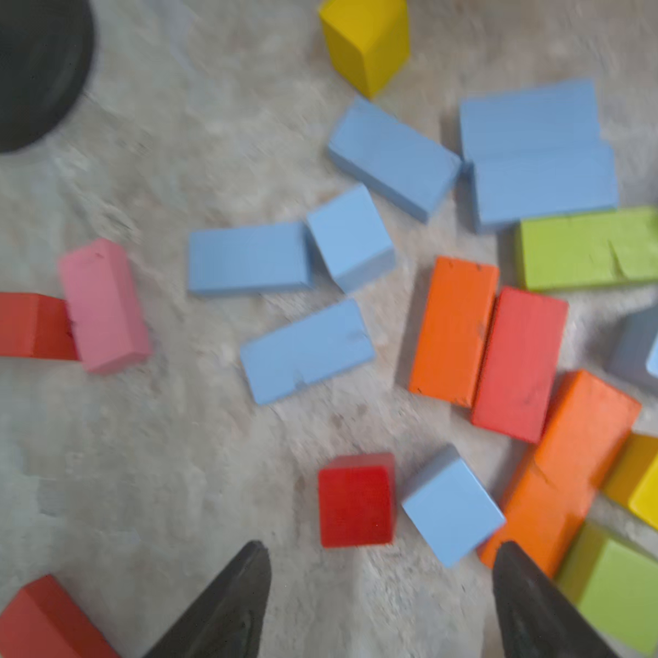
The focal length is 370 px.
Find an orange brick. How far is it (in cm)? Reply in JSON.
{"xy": [564, 473], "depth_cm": 15.2}
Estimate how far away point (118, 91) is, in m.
0.207
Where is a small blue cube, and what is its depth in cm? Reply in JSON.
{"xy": [451, 505], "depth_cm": 14.3}
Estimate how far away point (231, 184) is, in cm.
19.5
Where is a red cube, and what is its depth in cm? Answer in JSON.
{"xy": [356, 500], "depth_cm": 14.7}
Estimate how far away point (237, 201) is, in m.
0.194
